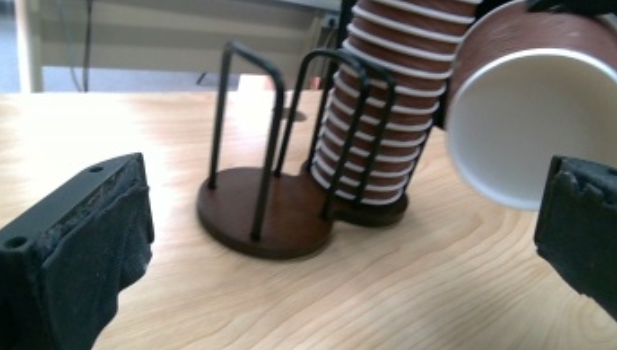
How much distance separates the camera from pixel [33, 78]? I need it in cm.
132.1

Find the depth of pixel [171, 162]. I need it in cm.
34.7

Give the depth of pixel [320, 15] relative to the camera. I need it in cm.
186.9

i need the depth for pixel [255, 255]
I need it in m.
0.267

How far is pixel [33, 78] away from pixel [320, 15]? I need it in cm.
123.5

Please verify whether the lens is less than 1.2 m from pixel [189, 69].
no

